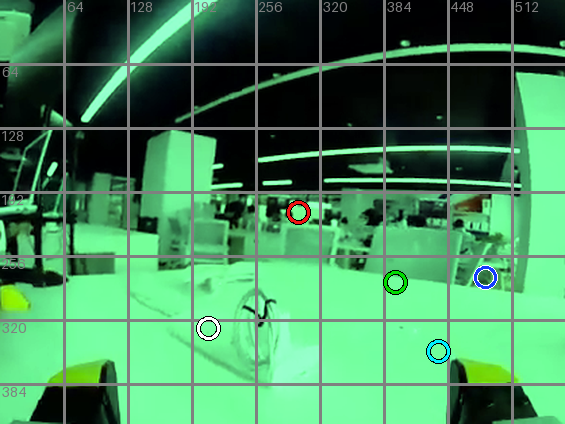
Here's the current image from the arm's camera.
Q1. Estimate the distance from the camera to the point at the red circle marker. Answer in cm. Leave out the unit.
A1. 463.9

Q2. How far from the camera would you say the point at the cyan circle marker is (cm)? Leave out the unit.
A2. 32.8

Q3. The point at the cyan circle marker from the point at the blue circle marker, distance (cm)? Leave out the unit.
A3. 226.7

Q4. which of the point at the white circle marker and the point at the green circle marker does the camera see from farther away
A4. point at the green circle marker

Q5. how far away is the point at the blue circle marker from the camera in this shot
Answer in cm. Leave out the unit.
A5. 196.3

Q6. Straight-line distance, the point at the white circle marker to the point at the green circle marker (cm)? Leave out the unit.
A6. 69.3

